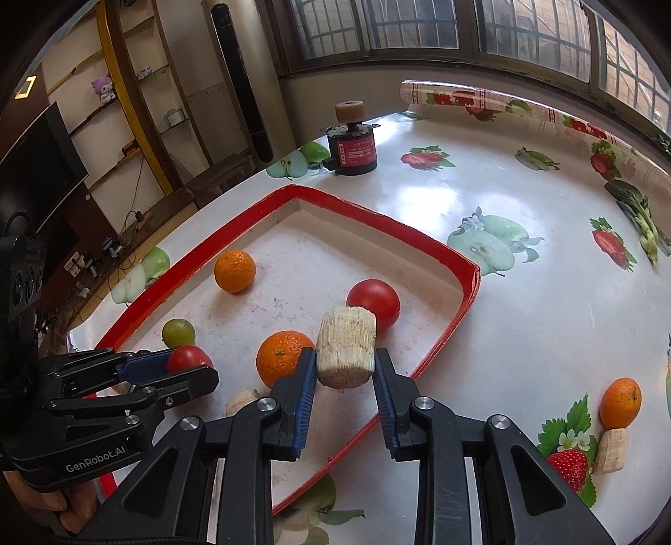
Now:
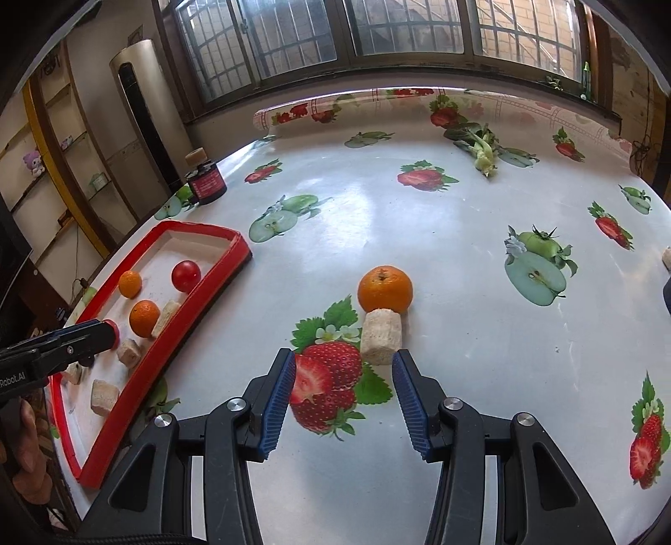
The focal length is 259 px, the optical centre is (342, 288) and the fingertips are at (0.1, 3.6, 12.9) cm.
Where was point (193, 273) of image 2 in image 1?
[394, 308]
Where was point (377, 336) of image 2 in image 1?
[621, 458]
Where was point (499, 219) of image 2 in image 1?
[662, 326]
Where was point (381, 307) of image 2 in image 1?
[625, 427]
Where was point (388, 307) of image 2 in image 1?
[626, 425]
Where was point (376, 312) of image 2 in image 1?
[622, 431]
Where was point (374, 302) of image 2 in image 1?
[621, 420]
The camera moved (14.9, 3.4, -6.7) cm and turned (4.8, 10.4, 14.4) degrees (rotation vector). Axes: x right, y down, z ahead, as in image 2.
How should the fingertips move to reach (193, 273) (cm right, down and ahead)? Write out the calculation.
In image 1: (394, 308)
Lens distortion: too large to triangulate
Depth by eye ≈ 21.6 cm
Right of the camera ≈ -14.1 cm
Down from the camera ≈ -1.5 cm
From the fingertips = (right, down, depth) - fingertips = (-14.1, -1.5, 21.6) - (0.1, 3.6, 12.9) = (-14.2, -5.1, 8.7) cm
If I closed now, would that point be between the fingertips? no
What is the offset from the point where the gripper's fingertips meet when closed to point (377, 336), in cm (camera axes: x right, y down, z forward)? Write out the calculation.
In image 1: (621, 458)
Lens distortion: too large to triangulate
Depth by eye ≈ 14.0 cm
Right of the camera = (x - centre x) * depth / focal length = (377 - 342) * 14.0 / 259 = 1.9 cm
Down from the camera = (y - centre y) * depth / focal length = (336 - 288) * 14.0 / 259 = 2.6 cm
From the fingertips = (right, down, depth) - fingertips = (1.9, 2.6, 14.0) - (0.1, 3.6, 12.9) = (1.8, -1.0, 1.1) cm
If I closed now, would that point be between the fingertips? maybe
